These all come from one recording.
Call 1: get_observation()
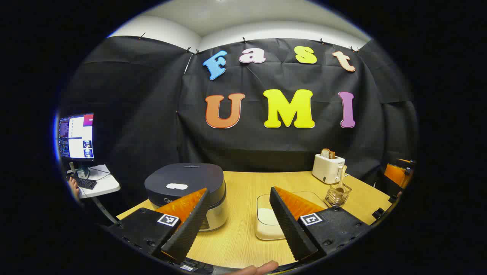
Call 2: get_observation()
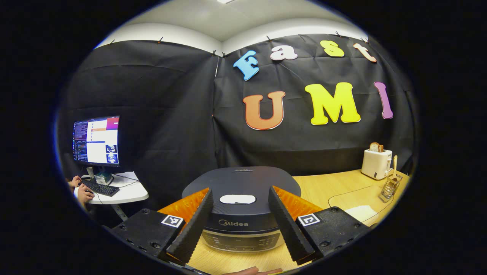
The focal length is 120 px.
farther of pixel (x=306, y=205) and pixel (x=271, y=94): pixel (x=271, y=94)
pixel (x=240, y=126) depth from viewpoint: 83.3 cm
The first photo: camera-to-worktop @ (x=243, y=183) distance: 62.1 cm
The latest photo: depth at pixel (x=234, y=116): 86.5 cm
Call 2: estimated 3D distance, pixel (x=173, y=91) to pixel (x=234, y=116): 51.9 cm
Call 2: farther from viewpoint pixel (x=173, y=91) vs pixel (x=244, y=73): pixel (x=244, y=73)
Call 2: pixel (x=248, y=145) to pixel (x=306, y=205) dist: 71.0 cm
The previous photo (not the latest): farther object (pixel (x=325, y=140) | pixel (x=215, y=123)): pixel (x=215, y=123)
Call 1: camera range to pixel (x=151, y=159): 71.4 cm
